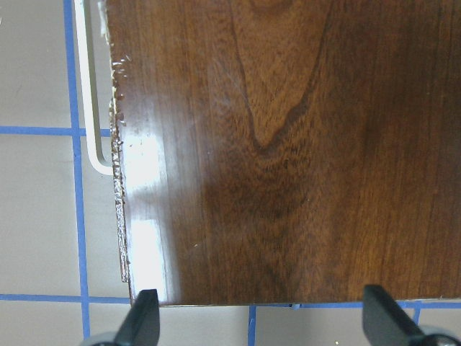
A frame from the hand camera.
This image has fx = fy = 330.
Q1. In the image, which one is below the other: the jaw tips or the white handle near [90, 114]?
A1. the jaw tips

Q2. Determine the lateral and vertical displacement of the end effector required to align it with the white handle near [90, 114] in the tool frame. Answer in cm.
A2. 13.1 cm to the left / 9.3 cm up

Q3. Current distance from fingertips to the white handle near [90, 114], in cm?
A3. about 20.5 cm

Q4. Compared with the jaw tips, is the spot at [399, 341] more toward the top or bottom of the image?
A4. bottom

